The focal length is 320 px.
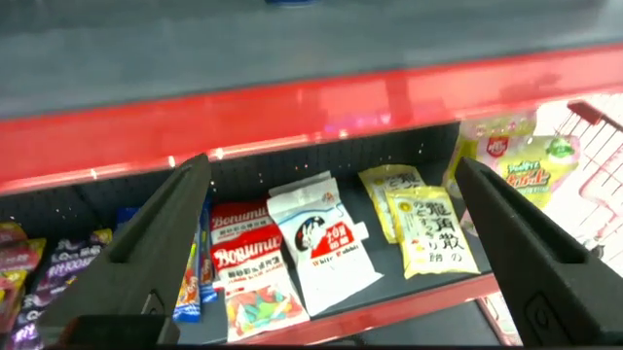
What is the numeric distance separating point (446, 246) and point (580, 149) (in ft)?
0.875

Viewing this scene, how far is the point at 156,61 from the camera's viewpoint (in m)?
0.228

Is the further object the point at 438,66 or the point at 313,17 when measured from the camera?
the point at 313,17

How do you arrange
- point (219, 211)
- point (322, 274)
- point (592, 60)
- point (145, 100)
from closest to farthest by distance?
point (145, 100) < point (592, 60) < point (322, 274) < point (219, 211)

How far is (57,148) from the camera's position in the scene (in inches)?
7.28

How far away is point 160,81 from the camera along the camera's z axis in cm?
20.5

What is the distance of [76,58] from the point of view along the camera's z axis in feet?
0.778

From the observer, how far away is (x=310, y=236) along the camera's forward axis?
0.561 meters

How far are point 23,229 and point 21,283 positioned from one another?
117 mm

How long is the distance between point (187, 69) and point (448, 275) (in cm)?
52.7

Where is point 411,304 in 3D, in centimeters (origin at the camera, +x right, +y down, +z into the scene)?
(16.9, 20.8, 54.0)

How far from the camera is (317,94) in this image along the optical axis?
205mm

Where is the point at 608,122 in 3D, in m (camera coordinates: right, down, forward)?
(0.511, -0.102, 0.547)

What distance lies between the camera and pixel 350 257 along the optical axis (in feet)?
1.811

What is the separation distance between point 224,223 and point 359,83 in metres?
0.481

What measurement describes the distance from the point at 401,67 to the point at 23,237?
29.09 inches

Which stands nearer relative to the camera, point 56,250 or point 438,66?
point 438,66

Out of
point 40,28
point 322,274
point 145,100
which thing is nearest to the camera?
point 145,100

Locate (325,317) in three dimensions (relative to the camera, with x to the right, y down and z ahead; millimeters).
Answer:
(23, 220, 518)

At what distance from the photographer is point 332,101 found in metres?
0.209

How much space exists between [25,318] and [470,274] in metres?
0.731

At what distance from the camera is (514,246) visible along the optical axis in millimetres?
94
